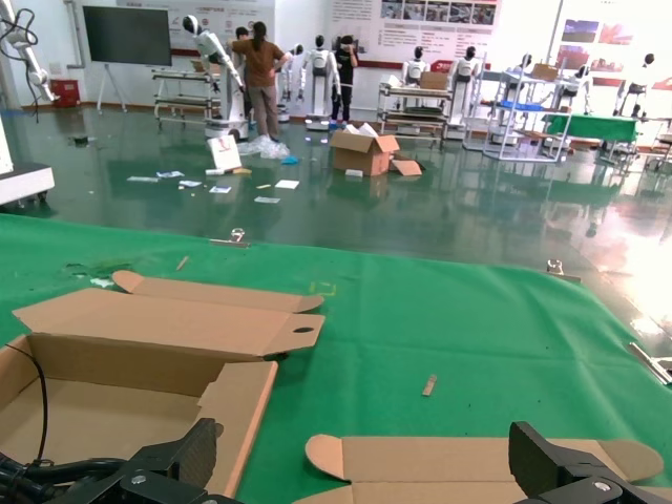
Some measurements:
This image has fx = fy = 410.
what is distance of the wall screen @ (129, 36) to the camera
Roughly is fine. About 538 cm from the camera.
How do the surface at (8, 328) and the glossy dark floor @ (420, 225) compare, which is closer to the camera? I'd say the surface at (8, 328).
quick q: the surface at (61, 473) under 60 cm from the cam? Yes.
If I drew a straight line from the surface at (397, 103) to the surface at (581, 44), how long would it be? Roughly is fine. Somewhere around 229 cm.
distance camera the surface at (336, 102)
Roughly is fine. It's 553 cm away.
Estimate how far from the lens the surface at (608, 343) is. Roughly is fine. The surface at (608, 343) sits about 54 cm away.
